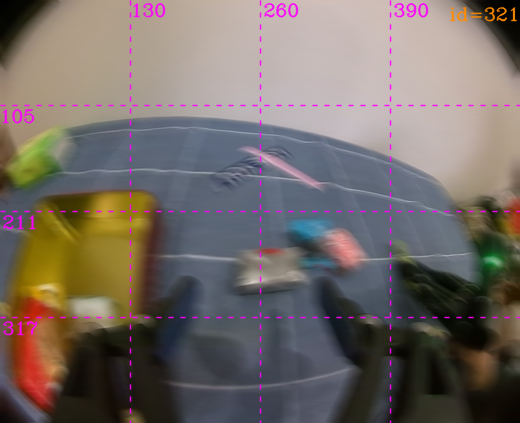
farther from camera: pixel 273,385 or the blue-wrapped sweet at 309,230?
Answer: The blue-wrapped sweet at 309,230.
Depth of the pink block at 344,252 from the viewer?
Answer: ~0.200 m.
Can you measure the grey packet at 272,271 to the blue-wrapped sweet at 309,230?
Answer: ~0.065 m.
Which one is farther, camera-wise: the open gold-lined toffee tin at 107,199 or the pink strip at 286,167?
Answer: The pink strip.
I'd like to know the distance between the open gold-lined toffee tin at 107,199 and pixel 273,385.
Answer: ~0.245 m.
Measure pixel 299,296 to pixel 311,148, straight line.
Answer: ~0.279 m.
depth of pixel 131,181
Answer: ~0.237 m.
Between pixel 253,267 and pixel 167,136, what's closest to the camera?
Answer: Pixel 253,267.
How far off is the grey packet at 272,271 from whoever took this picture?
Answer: ~0.172 m.
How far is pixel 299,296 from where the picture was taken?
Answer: ~0.190 m.
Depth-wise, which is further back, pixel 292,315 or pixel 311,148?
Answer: Pixel 311,148.
